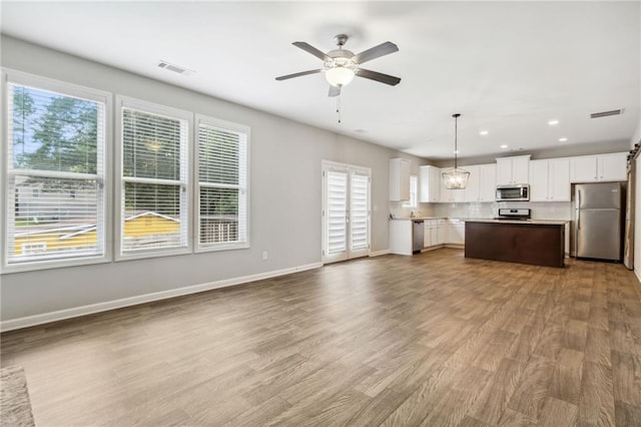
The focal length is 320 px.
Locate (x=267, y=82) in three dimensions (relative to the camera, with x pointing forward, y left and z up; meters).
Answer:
(4.08, 0.67, 1.68)

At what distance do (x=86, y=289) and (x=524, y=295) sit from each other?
5.44 m

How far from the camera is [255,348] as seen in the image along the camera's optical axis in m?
2.69

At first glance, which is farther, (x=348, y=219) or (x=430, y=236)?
(x=430, y=236)

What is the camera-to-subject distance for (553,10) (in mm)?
2541

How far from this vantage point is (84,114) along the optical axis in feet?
11.5

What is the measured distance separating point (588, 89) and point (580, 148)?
187 inches

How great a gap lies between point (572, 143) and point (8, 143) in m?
10.2

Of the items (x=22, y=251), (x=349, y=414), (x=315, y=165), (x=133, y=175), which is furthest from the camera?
(x=315, y=165)

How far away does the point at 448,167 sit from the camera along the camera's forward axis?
10.3 metres

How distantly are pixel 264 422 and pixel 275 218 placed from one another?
396 centimetres

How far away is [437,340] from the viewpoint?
113 inches

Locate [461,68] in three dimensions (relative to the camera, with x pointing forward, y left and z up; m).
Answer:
(3.62, -1.60, 1.65)

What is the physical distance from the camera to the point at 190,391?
206 centimetres

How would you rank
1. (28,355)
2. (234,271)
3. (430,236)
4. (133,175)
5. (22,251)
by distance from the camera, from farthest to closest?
(430,236)
(234,271)
(133,175)
(22,251)
(28,355)

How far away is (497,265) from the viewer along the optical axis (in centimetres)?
667

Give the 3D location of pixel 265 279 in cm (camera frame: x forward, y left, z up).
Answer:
(530, 91, -109)

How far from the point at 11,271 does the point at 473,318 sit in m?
4.67

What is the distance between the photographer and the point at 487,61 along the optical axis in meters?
3.44

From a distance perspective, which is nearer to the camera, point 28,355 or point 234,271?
point 28,355

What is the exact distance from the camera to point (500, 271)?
6.03 metres

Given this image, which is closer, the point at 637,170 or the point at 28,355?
the point at 28,355

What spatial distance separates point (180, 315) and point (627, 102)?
22.1 ft
